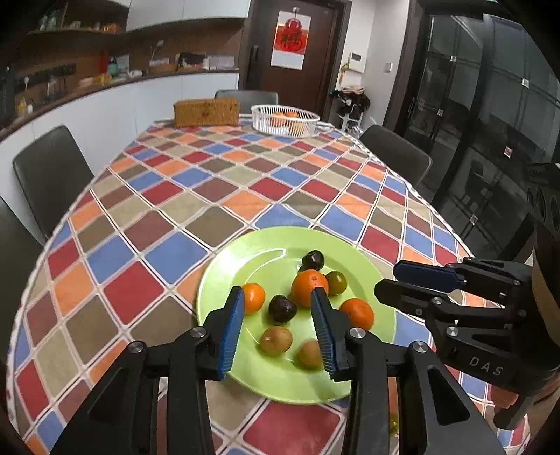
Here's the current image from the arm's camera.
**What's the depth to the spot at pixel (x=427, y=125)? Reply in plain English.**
It's roughly 48.1 inches from the lens.

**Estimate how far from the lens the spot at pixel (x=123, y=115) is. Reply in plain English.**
It's about 43.6 inches away.

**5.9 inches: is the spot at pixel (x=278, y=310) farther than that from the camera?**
yep

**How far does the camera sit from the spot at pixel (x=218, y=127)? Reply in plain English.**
About 27.8 inches.

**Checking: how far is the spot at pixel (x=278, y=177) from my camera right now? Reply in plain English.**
17.6 inches, roughly.

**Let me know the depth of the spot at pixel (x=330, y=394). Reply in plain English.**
It's 5.7 inches away.

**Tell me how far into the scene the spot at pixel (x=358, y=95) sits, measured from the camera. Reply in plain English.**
64.3 inches or so.

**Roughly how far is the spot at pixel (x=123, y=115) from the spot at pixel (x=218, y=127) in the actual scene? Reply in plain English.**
About 44.9 inches.

